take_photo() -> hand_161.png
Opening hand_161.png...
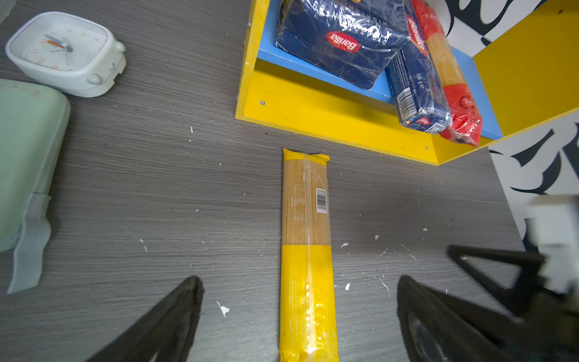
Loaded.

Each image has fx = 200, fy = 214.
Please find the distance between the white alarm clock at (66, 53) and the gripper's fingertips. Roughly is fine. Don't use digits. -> thirty-seven centimetres
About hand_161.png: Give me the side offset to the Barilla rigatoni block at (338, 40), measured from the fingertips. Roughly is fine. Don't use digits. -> right by five centimetres
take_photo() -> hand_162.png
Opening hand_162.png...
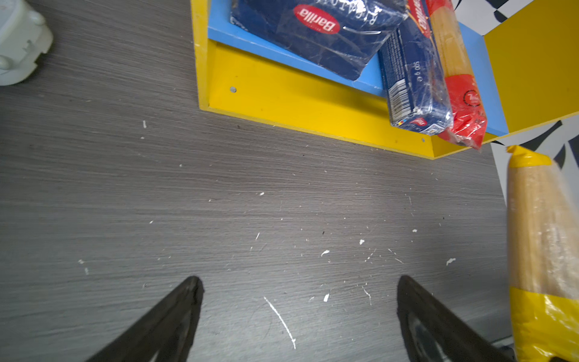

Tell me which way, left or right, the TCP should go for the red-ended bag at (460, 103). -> right
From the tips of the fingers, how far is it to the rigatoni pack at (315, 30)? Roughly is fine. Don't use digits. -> eighteen centimetres
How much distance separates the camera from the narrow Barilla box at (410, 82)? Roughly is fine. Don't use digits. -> twenty-two centimetres
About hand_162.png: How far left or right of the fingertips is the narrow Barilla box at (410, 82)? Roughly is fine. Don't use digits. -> right by thirteen centimetres
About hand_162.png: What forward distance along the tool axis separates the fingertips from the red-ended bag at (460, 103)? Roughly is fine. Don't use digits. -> nineteen centimetres
